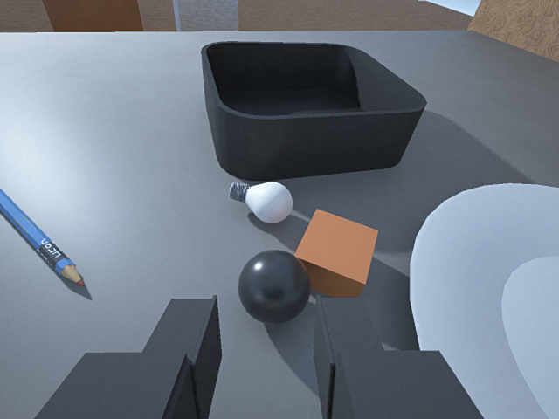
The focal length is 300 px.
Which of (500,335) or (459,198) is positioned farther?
(459,198)

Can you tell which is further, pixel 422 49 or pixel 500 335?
pixel 422 49

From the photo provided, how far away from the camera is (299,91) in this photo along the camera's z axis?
0.331 meters

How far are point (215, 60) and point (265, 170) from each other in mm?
146

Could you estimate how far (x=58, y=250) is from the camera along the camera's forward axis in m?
0.155

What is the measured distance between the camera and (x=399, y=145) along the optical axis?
0.758 ft

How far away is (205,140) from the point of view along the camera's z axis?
0.250m

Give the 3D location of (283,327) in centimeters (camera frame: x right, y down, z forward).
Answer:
(0.2, 5.7, 14.2)

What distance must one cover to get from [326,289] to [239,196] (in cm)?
7.6

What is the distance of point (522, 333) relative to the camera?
0.147 meters

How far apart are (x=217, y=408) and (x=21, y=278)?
0.117m

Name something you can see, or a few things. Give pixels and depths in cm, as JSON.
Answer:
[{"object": "pencil", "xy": [39, 239], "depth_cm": 15.6}, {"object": "bulb", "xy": [264, 200], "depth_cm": 17.2}, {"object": "ball", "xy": [274, 286], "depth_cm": 12.2}, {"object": "block", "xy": [336, 254], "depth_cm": 15.0}, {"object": "tray", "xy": [305, 91], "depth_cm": 33.3}]

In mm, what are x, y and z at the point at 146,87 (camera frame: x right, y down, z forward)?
(-139, -127, 309)

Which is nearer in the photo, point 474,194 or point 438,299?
point 438,299

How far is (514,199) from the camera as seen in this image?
0.204m

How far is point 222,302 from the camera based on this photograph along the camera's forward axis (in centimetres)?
14.8

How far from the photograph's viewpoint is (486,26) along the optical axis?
631mm

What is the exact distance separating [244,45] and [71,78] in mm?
186
